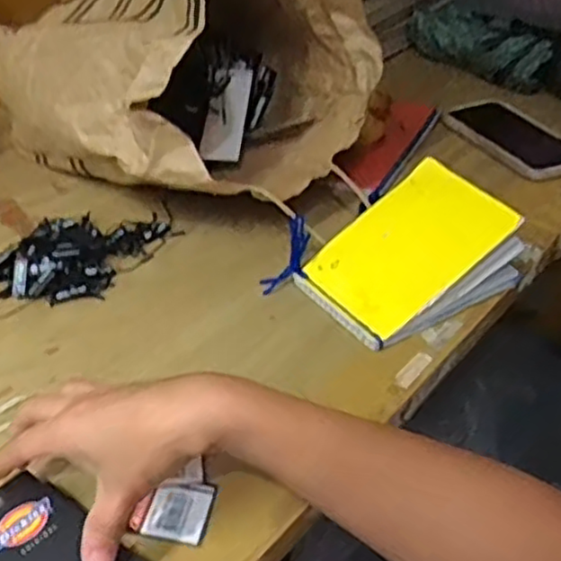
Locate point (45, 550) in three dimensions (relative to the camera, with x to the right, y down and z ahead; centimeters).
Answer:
(-12.2, 14.0, 35.0)

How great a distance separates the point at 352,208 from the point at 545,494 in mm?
369

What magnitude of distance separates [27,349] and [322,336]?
21.3 centimetres

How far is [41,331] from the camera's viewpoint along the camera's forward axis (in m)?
0.514

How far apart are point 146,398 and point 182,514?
0.324ft

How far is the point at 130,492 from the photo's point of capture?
0.325 metres

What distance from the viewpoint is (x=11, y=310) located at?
532mm

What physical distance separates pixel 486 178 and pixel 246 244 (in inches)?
11.01

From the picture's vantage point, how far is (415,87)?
0.931 m

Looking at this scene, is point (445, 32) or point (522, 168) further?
point (445, 32)

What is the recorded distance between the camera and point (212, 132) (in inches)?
27.37

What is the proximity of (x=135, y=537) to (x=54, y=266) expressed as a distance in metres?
0.246

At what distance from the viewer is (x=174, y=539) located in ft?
1.219

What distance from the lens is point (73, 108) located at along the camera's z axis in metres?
0.587

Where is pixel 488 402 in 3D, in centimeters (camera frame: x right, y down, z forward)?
(31.0, 18.3, 103.7)

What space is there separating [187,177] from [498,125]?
0.399 m

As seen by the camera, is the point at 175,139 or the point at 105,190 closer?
the point at 175,139

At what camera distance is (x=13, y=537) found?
355mm

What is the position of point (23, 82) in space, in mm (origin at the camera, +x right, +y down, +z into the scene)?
(-223, -170, 635)

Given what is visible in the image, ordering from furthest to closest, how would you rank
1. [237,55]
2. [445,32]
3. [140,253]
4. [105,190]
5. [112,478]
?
[445,32] > [237,55] > [105,190] > [140,253] > [112,478]

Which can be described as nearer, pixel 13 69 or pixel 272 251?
pixel 272 251

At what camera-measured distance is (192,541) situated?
0.370m

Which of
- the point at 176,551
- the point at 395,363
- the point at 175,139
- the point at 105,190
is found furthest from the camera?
the point at 105,190
